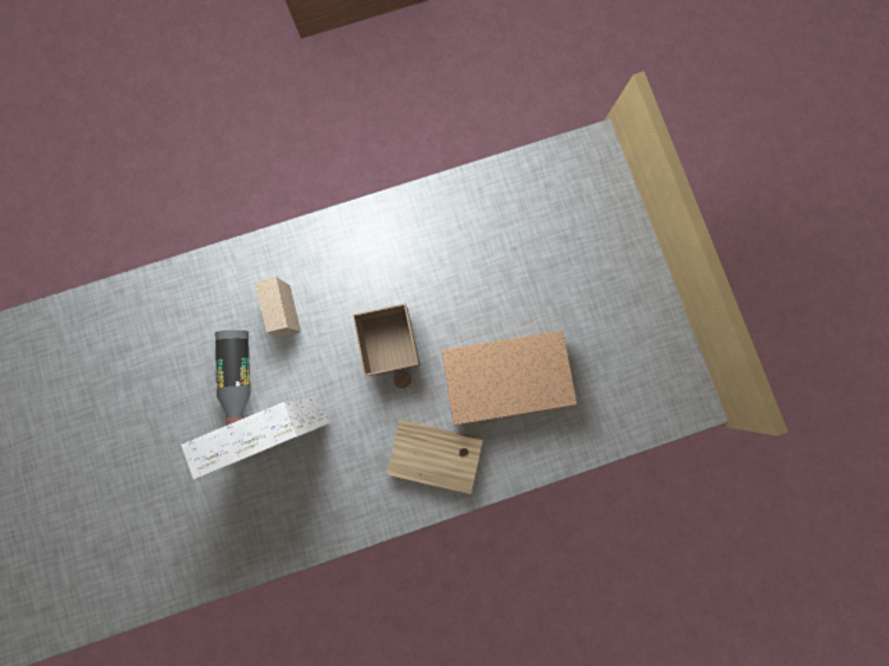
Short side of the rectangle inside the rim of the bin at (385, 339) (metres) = 0.090
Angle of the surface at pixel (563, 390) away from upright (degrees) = 90
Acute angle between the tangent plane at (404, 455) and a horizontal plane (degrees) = 0
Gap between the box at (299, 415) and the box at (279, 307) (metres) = 0.128
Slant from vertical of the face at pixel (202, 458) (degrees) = 90
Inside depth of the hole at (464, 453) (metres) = 0.020
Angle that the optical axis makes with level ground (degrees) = 84
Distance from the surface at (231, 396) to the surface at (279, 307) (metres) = 0.179
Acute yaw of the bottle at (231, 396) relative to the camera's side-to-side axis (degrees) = 85
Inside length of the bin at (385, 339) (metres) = 0.105
